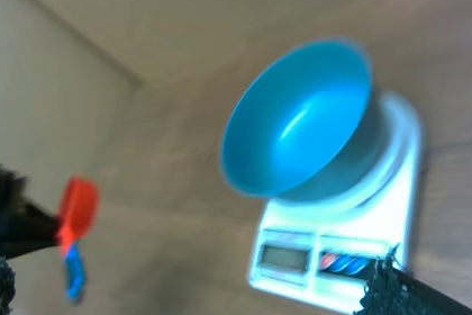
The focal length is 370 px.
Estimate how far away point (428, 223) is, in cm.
29.8
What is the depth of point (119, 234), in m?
0.71
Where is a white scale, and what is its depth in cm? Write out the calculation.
Pixel: (324, 239)
Edges: (275, 293), (421, 152)
Span in pixels = √((421 - 275)² + (293 - 152)²) = 203 px
Real span ≈ 18.6 cm
Distance = focal length × real span / span in pixels = 370 × 18.6 / 203 = 33.9 cm
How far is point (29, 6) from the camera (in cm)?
94.0
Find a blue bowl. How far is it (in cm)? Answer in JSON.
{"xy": [301, 111], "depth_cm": 41.1}
